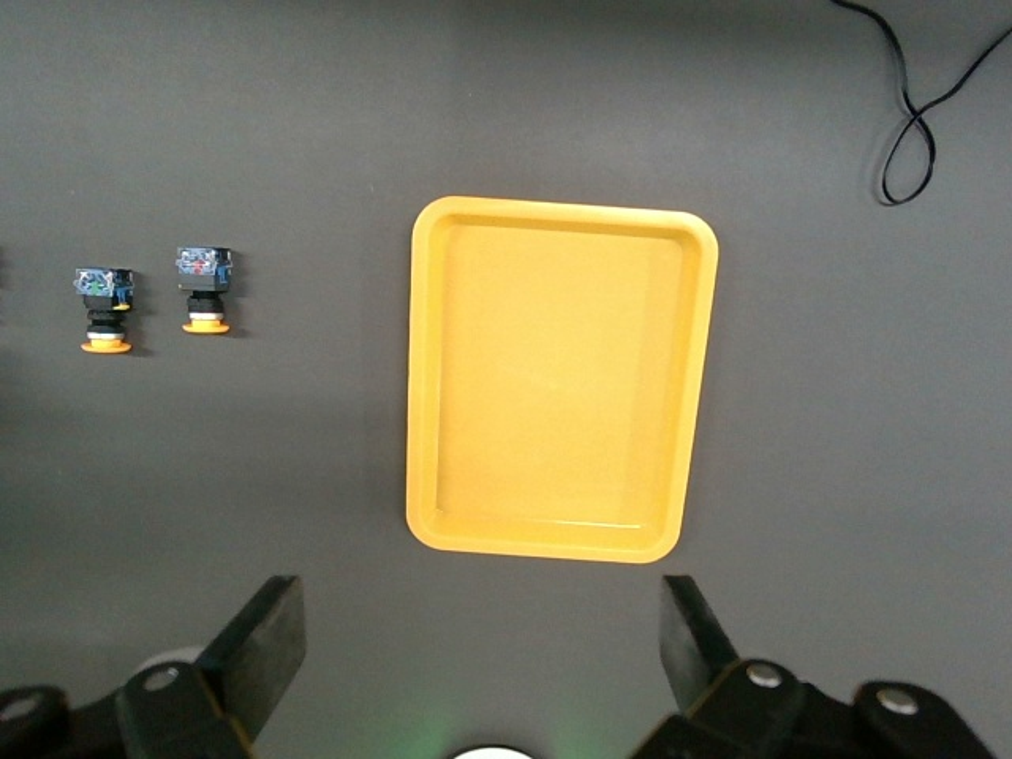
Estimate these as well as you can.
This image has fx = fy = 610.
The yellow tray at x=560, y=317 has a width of 26.5 cm.
